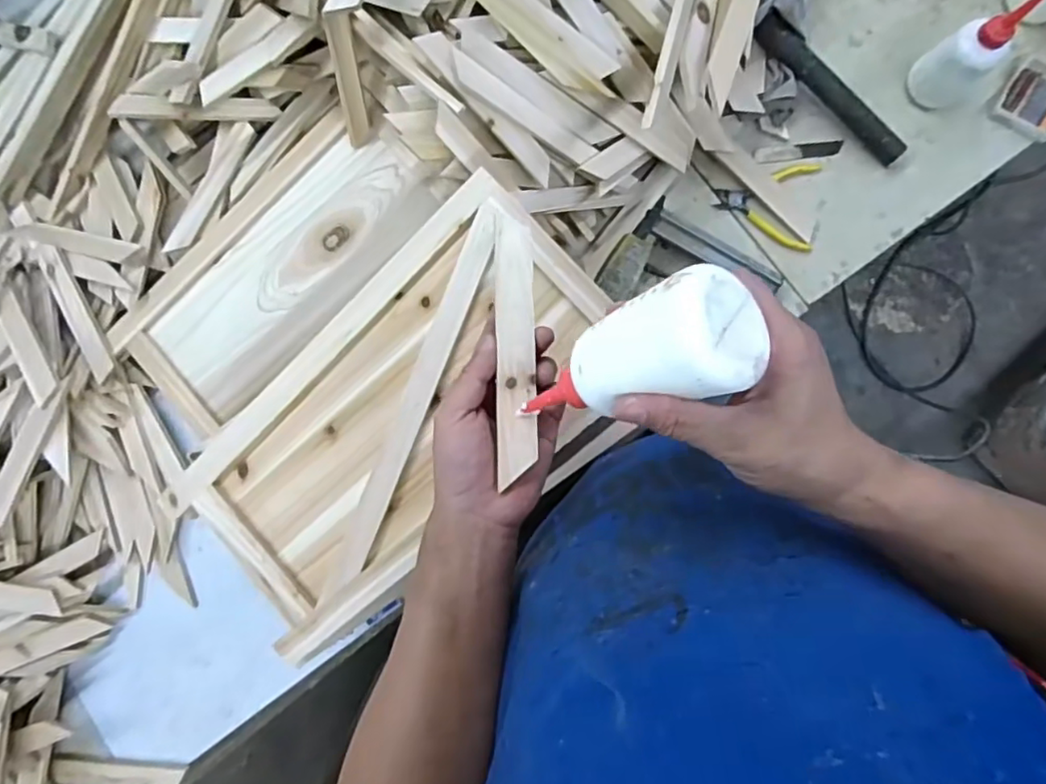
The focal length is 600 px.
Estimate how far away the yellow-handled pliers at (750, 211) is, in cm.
70.4
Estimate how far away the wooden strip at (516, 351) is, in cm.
42.0
